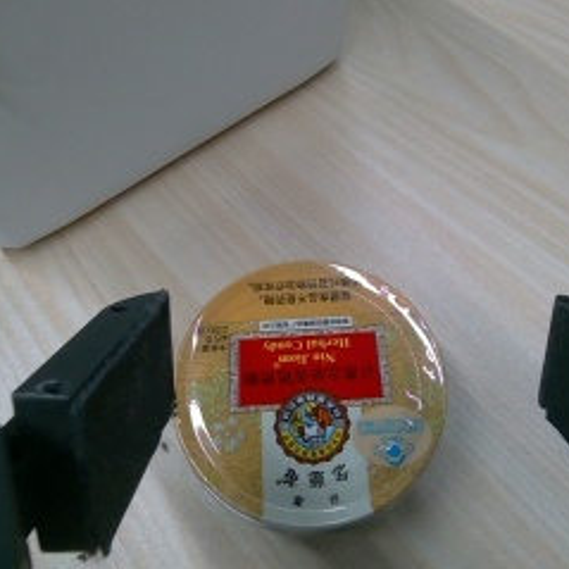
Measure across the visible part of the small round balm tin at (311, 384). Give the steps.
Physical size ≈ 7.0 cm
Edge pixels: (311, 263), (311, 529)
Size in the image = 529 - 263 = 266 px
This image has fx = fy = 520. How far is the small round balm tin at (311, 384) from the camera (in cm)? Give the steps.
Distance = focal length · physical size / size in the image = 520 · 7.0 / 266 = 13.7 cm
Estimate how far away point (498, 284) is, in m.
0.171
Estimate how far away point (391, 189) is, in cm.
18.9
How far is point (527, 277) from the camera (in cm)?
17.1
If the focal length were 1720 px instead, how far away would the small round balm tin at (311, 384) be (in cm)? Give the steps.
Distance = focal length · physical size / size in the image = 1720 · 7.0 / 266 = 45.3 cm
